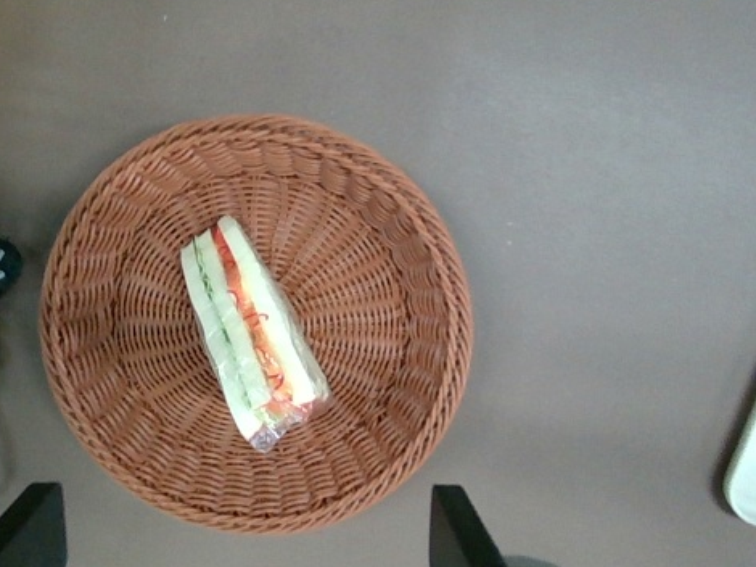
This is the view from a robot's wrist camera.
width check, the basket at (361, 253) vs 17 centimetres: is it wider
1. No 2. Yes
2. Yes
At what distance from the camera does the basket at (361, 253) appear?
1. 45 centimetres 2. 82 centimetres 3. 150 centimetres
1. 45 centimetres
